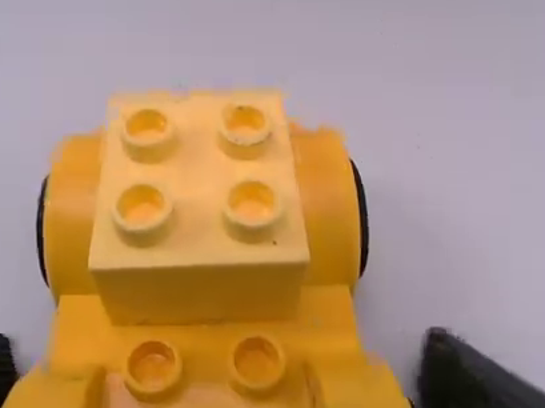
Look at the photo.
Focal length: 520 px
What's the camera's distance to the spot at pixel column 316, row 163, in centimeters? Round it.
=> 9
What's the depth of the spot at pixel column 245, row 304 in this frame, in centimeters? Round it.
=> 8
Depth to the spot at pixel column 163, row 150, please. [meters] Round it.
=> 0.08
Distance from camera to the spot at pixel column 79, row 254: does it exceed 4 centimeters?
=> yes
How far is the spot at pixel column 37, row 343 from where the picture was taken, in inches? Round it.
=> 4
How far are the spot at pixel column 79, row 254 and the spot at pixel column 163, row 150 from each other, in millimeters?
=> 22
